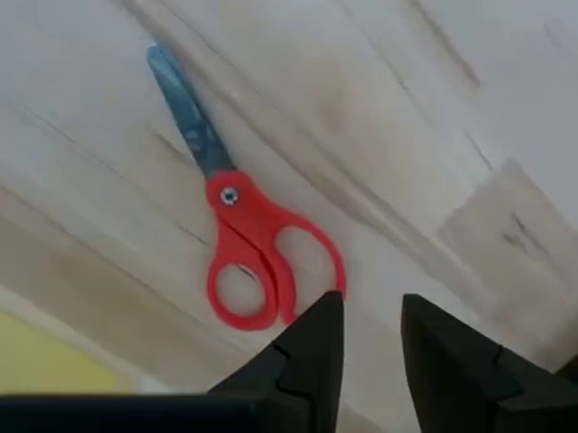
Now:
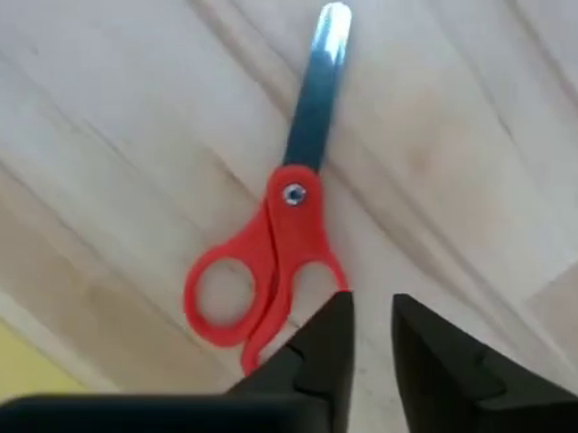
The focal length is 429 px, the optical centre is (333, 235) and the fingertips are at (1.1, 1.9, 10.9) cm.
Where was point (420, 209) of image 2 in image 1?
[341, 163]
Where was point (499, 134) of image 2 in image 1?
[398, 92]
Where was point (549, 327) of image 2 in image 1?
[456, 249]
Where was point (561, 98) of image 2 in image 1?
[444, 56]
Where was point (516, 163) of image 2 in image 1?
[414, 115]
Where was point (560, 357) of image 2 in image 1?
[466, 273]
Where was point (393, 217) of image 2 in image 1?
[318, 171]
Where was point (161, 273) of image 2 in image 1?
[132, 246]
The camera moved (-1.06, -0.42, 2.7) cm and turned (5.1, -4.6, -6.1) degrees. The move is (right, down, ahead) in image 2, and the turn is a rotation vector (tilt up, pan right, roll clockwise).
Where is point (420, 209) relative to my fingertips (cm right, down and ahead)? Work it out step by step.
Same point in image 1: (341, 163)
Lens distortion: small
Without the rotation = (341, 163) rotated by (-5.1, 4.6, 6.1) degrees = (381, 205)
Disparity in x = 381 - 420 = -39 px
Pixels from centre = 381 - 333 = 48 px
Depth = (focal length × move right - pixels from centre × move ahead) / disparity = (429 × (-1.06) - 48 × 2.7) / (-39) = (-454.74 - 129.6) / (-39) = -584.34 / (-39) = 15.0 cm
Right of the camera = (x - centre x) × depth / focal length = (420 - 333) × 15.0 / 429 = 3.0 cm
Down from the camera = (y - centre y) × depth / focal length = (209 - 235) × 15.0 / 429 = -0.9 cm
Offset = (right, down, depth) - fingertips = (3.0, -0.9, 15.0) - (1.1, 1.9, 10.9) = (1.9, -2.8, 4.1) cm
Would the fingertips close on that exact spot? no
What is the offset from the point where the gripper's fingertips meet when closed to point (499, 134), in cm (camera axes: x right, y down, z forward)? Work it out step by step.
Same point in image 1: (398, 92)
Lens distortion: small
Without the rotation = (398, 92) rotated by (-5.1, 4.6, 6.1) degrees = (444, 141)
Disparity in x = 444 - 499 = -55 px
Pixels from centre = 444 - 333 = 111 px
Depth = (focal length × move right - pixels from centre × move ahead) / disparity = (429 × (-1.06) - 111 × 2.7) / (-55) = (-454.74 - 299.7) / (-55) = -754.44 / (-55) = 13.7 cm
Right of the camera = (x - centre x) × depth / focal length = (499 - 333) × 13.7 / 429 = 5.3 cm
Down from the camera = (y - centre y) × depth / focal length = (134 - 235) × 13.7 / 429 = -3.2 cm
Offset = (right, down, depth) - fingertips = (5.3, -3.2, 13.7) - (1.1, 1.9, 10.9) = (4.2, -5.1, 2.8) cm
Would the fingertips close on that exact spot? no
